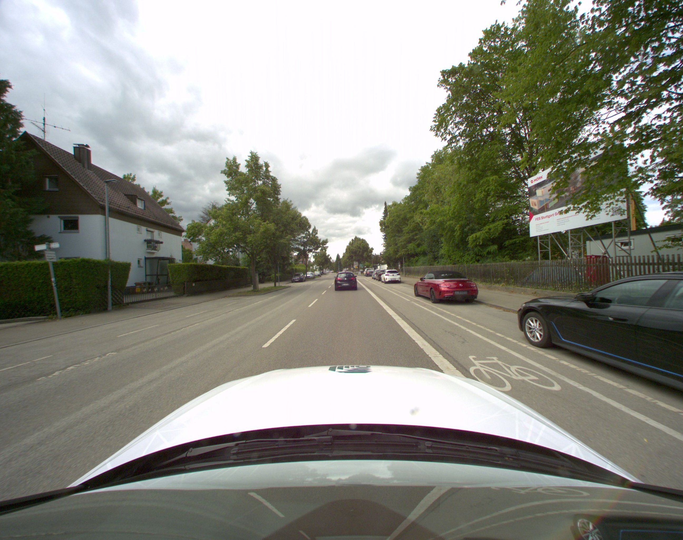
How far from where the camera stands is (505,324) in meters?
6.70

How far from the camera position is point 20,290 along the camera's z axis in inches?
423

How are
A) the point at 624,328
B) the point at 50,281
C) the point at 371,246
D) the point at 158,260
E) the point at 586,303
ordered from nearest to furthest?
the point at 624,328 < the point at 586,303 < the point at 50,281 < the point at 158,260 < the point at 371,246

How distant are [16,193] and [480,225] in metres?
27.6

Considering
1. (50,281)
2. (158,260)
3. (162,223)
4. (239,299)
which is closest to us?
(50,281)

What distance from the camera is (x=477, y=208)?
18.6 meters

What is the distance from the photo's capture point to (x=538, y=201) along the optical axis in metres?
12.6

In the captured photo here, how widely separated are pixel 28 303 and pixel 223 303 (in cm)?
751

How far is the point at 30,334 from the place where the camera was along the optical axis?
26.1ft

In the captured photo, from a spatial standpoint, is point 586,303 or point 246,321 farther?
point 246,321

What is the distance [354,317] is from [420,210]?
45.9ft

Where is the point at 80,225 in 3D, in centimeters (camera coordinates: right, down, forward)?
(-1989, -320, 1913)

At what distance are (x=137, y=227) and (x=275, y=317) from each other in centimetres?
1935

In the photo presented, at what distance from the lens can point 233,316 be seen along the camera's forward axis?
9481mm

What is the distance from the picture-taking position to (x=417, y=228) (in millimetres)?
34507

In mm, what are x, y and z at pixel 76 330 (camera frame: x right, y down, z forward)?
(-8977, 2028, 8486)

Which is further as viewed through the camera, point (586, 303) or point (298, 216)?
point (298, 216)

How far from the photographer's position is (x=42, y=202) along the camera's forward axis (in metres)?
16.1

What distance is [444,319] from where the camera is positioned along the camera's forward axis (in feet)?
25.0

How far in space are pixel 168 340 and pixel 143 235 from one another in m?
19.9

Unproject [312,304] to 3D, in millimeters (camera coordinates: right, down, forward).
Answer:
(-1539, 1646, 11675)

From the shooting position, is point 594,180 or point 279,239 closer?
point 594,180

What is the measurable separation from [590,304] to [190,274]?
2089cm
